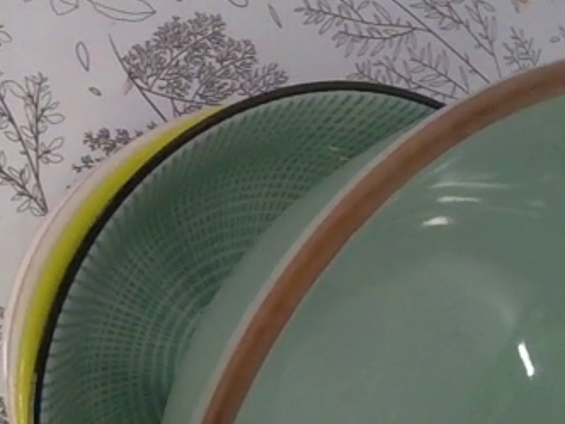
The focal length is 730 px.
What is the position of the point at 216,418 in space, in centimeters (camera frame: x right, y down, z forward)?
(-0.8, 2.3, 8.2)

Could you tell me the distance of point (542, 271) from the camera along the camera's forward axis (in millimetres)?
155

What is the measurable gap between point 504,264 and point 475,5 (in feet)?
0.572

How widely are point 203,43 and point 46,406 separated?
15.7 centimetres

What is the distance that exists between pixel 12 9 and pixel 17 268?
3.03 inches

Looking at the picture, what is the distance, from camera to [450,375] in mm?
154

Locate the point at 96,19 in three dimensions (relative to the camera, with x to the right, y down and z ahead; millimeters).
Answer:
(-58, -59, 222)

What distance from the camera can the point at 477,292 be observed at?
0.504 ft

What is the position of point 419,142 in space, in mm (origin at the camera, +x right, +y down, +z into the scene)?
(16, -8, 94)

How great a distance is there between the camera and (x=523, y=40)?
31.4 centimetres

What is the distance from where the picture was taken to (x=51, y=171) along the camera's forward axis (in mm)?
215

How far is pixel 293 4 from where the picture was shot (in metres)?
0.259

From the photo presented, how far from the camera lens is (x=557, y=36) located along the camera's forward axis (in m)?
0.323

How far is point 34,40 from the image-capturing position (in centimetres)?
21.3

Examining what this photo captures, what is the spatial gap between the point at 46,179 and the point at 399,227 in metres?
0.118

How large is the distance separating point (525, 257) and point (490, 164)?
24mm

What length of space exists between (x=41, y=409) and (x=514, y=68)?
25.4 centimetres

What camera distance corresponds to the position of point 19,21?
0.689ft
